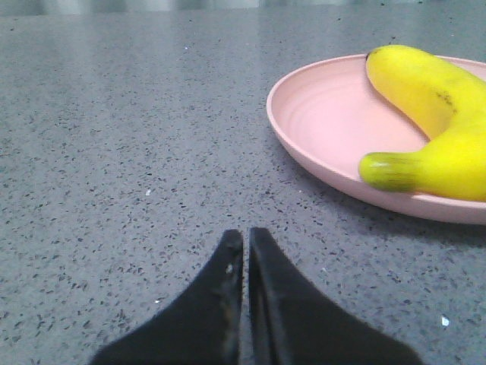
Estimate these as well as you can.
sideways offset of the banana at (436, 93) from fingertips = right by 120 millimetres
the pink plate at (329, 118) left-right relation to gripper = right
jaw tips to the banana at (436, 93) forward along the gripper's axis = 132 millimetres
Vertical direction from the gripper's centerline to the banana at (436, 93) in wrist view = up
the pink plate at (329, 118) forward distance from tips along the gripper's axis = 179 millimetres
